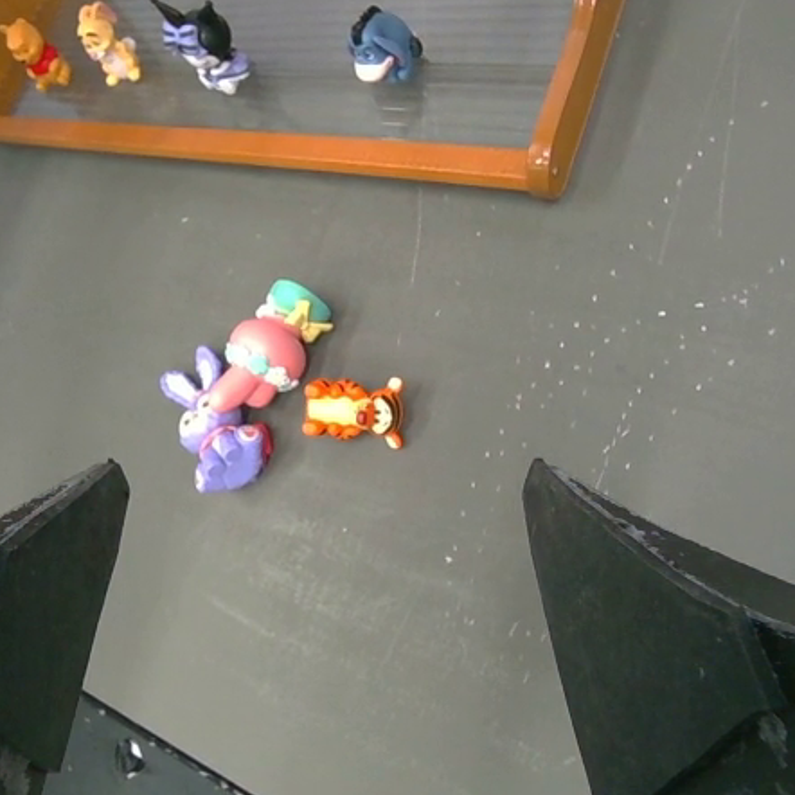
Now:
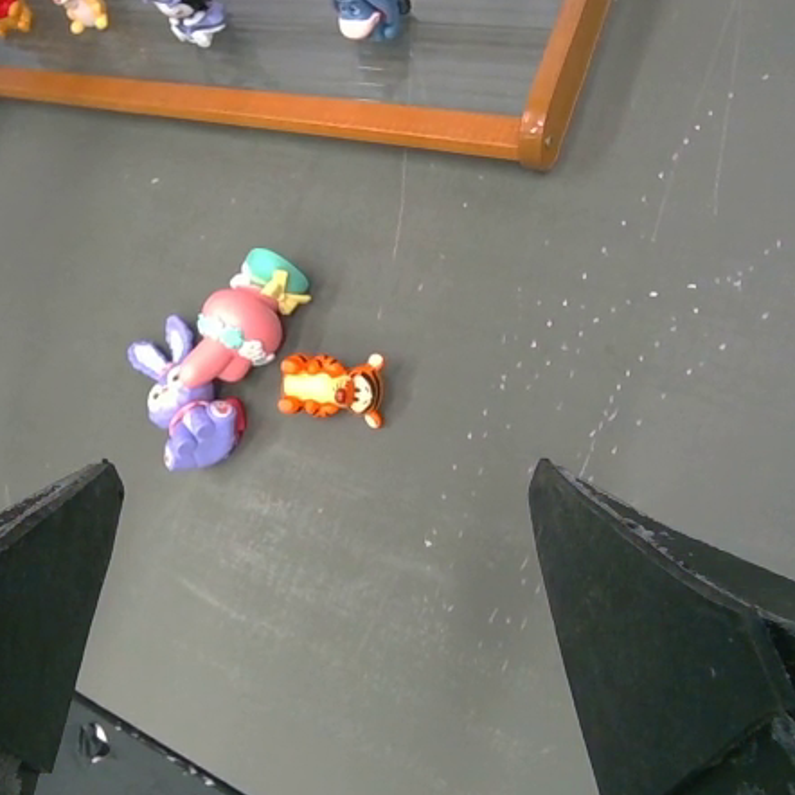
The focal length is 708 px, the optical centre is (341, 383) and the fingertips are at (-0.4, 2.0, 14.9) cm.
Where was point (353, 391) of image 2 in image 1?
[374, 414]
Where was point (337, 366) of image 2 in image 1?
[358, 389]
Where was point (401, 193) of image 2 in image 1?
[418, 224]
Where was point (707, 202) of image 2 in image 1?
[712, 224]
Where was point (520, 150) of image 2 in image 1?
[529, 180]
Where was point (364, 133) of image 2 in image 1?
[380, 169]
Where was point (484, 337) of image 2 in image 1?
[499, 359]
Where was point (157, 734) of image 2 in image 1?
[188, 749]
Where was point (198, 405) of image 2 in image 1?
[227, 430]
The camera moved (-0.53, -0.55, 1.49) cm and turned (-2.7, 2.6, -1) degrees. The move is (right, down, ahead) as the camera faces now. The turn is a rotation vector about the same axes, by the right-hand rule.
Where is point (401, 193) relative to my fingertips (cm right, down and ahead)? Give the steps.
Same point in image 1: (418, 224)
Lens distortion: small
Without the rotation = (418, 224) rotated by (2.7, -2.6, 1) degrees = (389, 190)
Shift in x = 389 − 401 = -12 px
Pixels from centre = 389 − 341 = 48 px
Depth = (focal length × move right − pixels from centre × move ahead) / shift = (708 × (-0.53) − 48 × 1.49) / (-12) = (-375.24 − 71.52) / (-12) = -446.76 / (-12) = 37.2 cm
Right of the camera = (x − centre x) × depth / focal length = (401 − 341) × 37.2 / 708 = 3.2 cm
Down from the camera = (y − centre y) × depth / focal length = (193 − 383) × 37.2 / 708 = -10.0 cm
Offset = (right, down, depth) − fingertips = (3.2, -10.0, 37.2) − (-0.4, 2.0, 14.9) = (3.6, -12.0, 22.3) cm
Between the fingers? no
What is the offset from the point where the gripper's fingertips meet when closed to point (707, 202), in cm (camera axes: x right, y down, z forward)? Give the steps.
Same point in image 1: (712, 224)
Lens distortion: small
Without the rotation = (712, 224) rotated by (2.7, -2.6, 1) degrees = (679, 199)
Shift in x = 679 − 707 = -28 px
Pixels from centre = 679 − 341 = 338 px
Depth = (focal length × move right − pixels from centre × move ahead) / shift = (708 × (-0.53) − 338 × 1.49) / (-28) = (-375.24 − 503.62) / (-28) = -878.86 / (-28) = 31.4 cm
Right of the camera ≈ 16.4 cm
Down from the camera ≈ -8.1 cm
Offset = (right, down, depth) − fingertips = (16.4, -8.1, 31.4) − (-0.4, 2.0, 14.9) = (16.8, -10.1, 16.5) cm
Between the fingers? no
